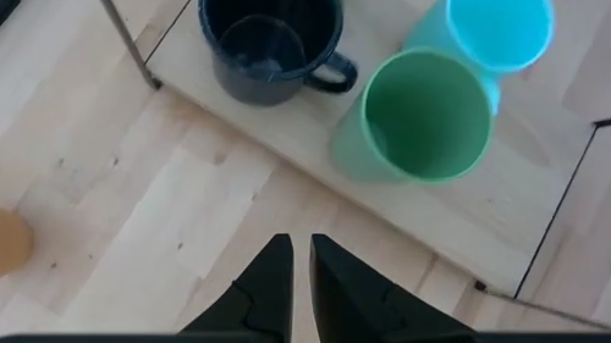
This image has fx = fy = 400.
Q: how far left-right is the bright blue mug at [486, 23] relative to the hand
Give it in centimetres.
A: 18 cm to the right
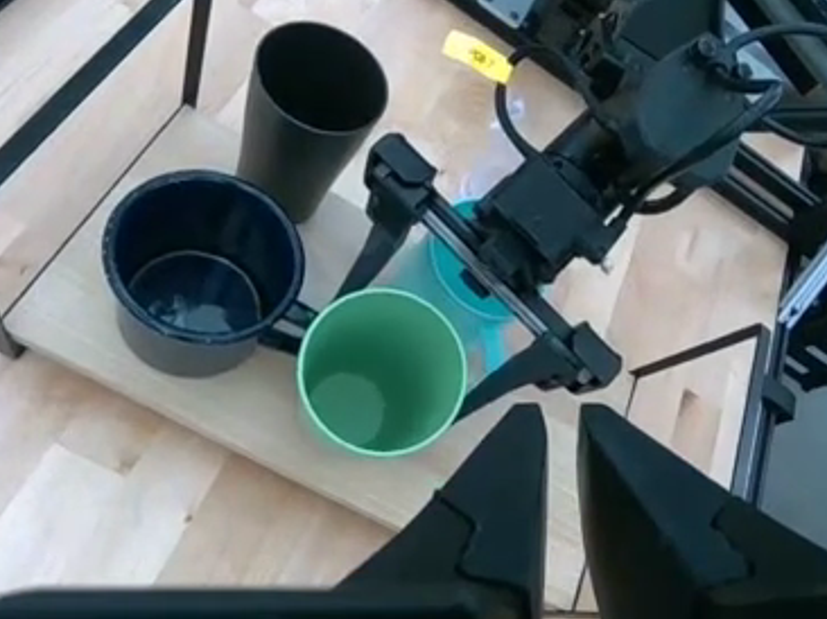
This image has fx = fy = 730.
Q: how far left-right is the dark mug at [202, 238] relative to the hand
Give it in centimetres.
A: 20 cm to the left
